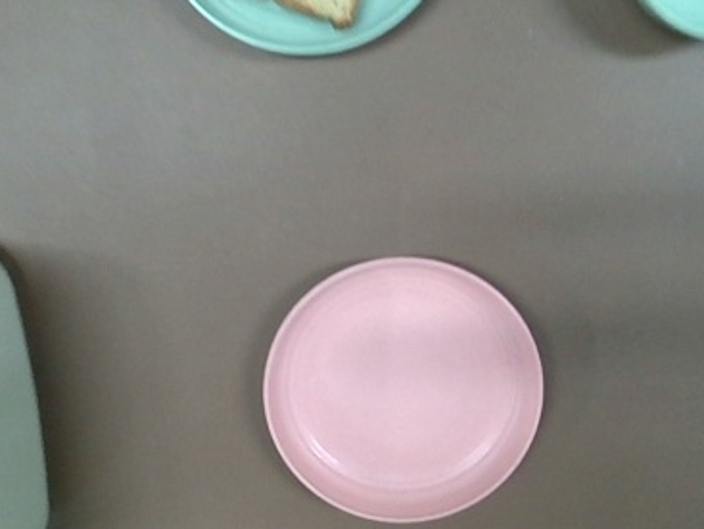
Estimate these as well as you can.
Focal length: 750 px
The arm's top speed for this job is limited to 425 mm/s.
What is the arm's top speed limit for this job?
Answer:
The top speed limit is 425 mm/s.
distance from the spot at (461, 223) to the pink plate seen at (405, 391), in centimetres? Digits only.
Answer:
13.1
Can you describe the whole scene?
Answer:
An empty pink plate sits on a brownish-grey surface, below the middle of the view. At the top edge is part of a mint-green plate holding what looks like a piece of bread, and another mint-green item is cut off at the top right corner. A grey-green object with a rounded corner is partly visible at the left edge.
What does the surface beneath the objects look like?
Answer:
It is a plain, flat, brownish-grey surface.
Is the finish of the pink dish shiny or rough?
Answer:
It looks smooth and slightly shiny, with soft highlights near its lower rim.
